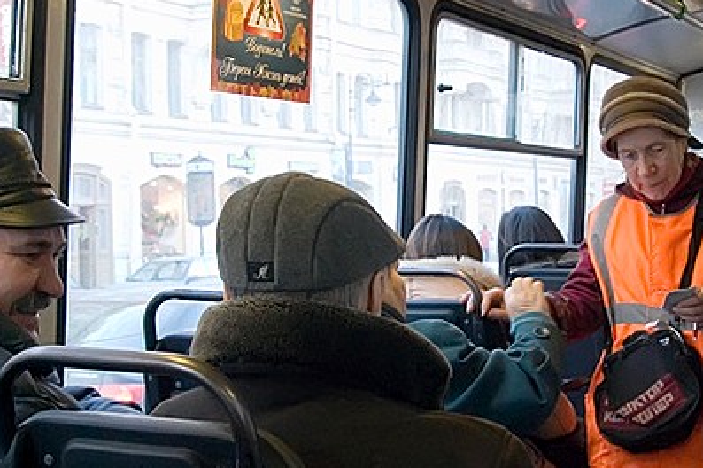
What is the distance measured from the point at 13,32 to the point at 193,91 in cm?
65

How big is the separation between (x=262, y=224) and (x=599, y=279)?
1.46 metres

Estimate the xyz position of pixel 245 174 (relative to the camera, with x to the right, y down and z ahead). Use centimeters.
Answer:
(-32, -18, 380)

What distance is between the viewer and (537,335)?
260 centimetres

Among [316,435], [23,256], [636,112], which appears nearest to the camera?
[316,435]

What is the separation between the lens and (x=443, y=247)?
392 cm

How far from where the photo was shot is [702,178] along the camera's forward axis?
106 inches

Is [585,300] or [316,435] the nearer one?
[316,435]

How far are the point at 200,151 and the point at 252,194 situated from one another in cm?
199

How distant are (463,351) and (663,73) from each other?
4974 millimetres

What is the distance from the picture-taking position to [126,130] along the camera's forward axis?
3.33 meters

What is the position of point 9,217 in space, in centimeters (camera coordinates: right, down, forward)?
(-56, -3, 210)

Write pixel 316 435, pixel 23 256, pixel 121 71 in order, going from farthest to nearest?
pixel 121 71 → pixel 23 256 → pixel 316 435

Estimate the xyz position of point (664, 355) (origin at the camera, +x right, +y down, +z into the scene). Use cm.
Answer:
(67, 26, 263)

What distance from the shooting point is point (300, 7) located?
3.97 metres

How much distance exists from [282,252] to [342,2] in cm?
274

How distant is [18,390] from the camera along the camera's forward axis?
70.0 inches

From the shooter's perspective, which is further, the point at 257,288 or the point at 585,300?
the point at 585,300

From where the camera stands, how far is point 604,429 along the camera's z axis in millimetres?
2730

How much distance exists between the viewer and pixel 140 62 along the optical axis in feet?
11.1

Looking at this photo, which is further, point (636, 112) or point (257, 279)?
point (636, 112)

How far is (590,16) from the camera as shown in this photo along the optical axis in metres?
5.48

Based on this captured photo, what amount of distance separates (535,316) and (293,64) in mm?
1565
